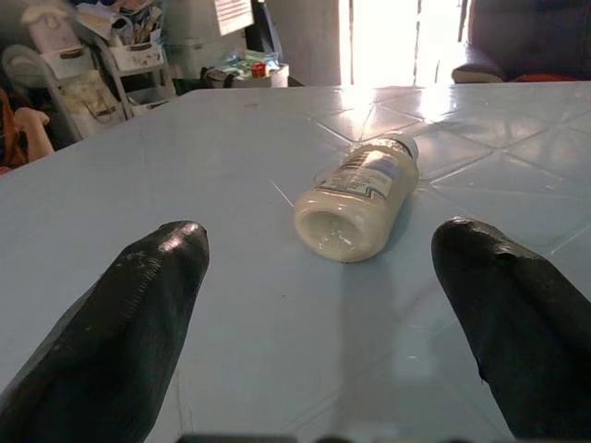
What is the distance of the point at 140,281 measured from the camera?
0.223ft

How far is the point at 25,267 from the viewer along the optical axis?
0.899 feet

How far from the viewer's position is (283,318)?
0.21 m

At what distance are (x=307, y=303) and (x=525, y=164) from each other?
26.9 centimetres

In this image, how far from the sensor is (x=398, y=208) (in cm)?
25.8

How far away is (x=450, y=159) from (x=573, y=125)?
185 mm

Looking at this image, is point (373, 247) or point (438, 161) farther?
point (438, 161)

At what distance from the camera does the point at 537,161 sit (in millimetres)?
360

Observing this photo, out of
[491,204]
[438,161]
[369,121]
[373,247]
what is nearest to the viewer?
[373,247]

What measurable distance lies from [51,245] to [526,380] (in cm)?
33.1

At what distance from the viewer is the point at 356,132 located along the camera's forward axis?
465 millimetres

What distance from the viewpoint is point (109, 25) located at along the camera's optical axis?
4.466ft

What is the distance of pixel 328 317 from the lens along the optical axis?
21.0 cm

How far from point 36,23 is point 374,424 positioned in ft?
5.62

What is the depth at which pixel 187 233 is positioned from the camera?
94mm

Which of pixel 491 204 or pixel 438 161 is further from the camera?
pixel 438 161

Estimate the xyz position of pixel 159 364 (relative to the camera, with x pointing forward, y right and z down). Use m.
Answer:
(0.071, -0.026, 0.027)

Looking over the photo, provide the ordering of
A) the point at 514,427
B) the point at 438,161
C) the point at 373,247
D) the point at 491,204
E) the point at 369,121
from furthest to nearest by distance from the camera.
1. the point at 369,121
2. the point at 438,161
3. the point at 491,204
4. the point at 373,247
5. the point at 514,427

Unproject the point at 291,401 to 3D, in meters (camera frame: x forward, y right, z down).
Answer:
(0.169, -0.003, 0.082)

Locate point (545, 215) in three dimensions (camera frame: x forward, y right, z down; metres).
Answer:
(0.278, 0.185, -0.004)

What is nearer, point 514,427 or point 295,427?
point 514,427

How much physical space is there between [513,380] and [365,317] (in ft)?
0.46

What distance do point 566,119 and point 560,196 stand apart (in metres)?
0.21
